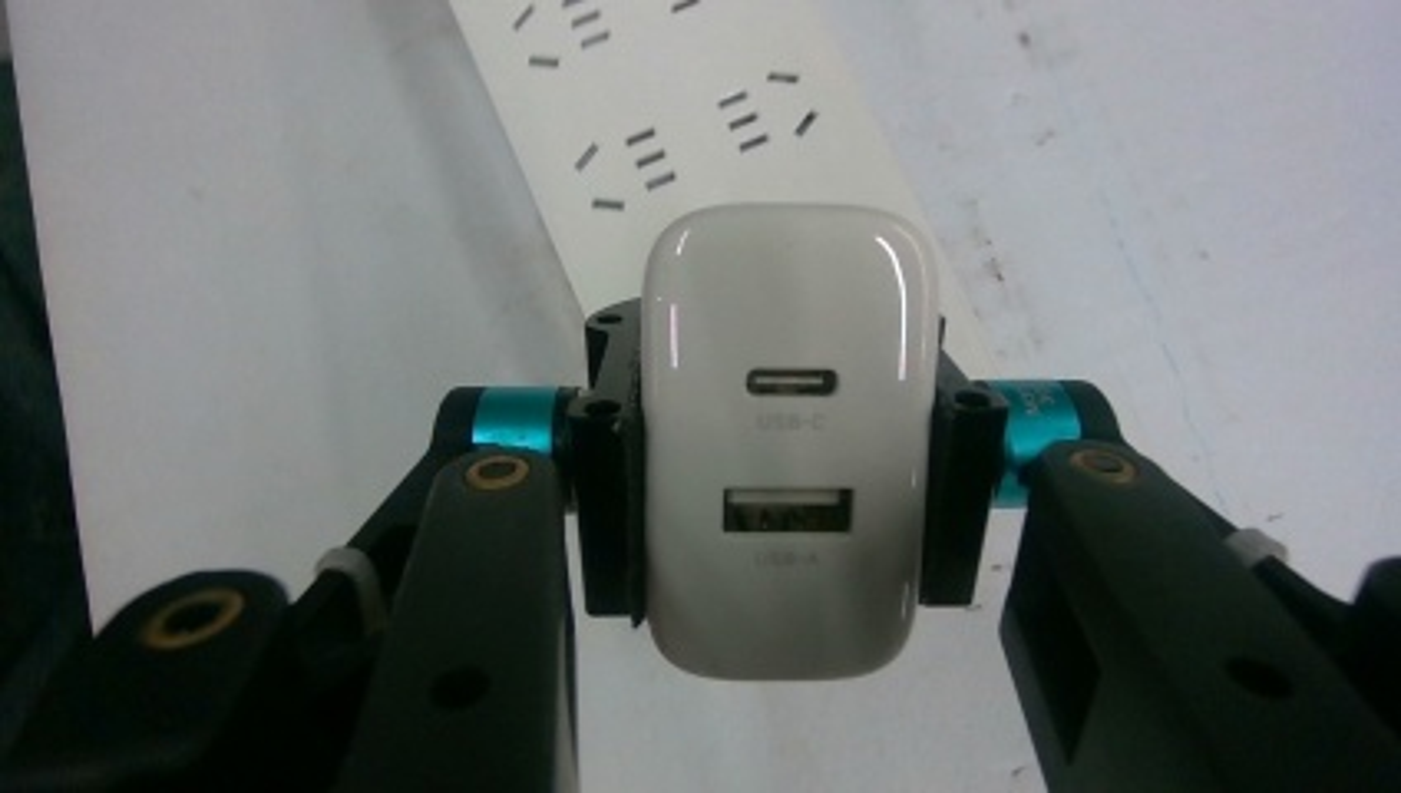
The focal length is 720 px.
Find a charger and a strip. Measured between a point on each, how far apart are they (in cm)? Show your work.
Charger: pixel (791, 437), depth ≈ 8.8 cm
Strip: pixel (662, 133), depth ≈ 17.9 cm
Difference across the image ≈ 7.3 cm
Depth difference = 17.9 - 8.8 = 9.1 cm
Straight-line distance = √(difference across the image² + depth difference²) = √(7.3² + 9.1²) = 11.7 cm
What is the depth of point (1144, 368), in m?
0.202
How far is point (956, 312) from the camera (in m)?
0.175
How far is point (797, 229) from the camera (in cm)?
8.6
